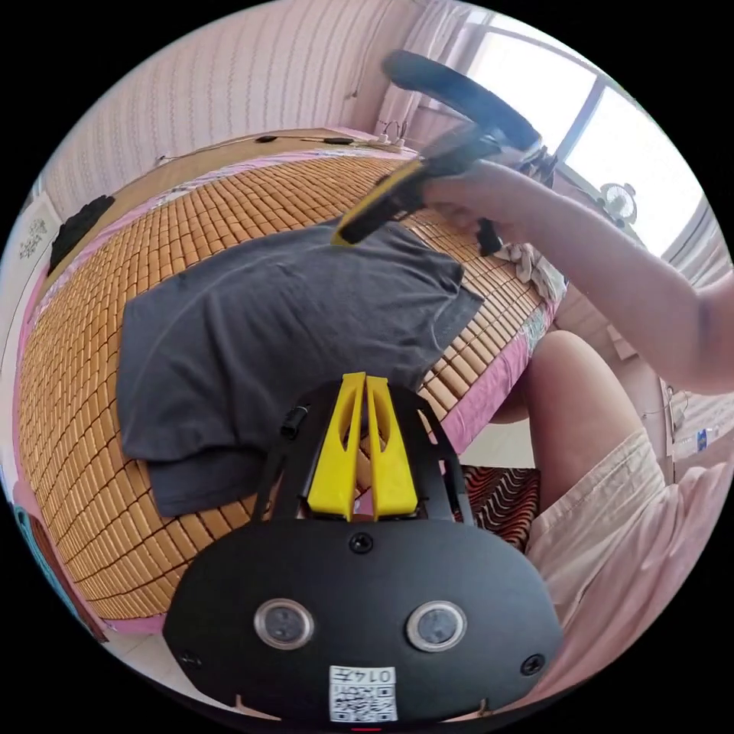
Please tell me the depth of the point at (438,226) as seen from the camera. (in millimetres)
Approx. 405mm.
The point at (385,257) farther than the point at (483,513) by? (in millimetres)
Approx. 60mm.
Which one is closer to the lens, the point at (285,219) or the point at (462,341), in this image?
The point at (462,341).
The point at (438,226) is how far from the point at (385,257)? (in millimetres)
Approx. 224mm.
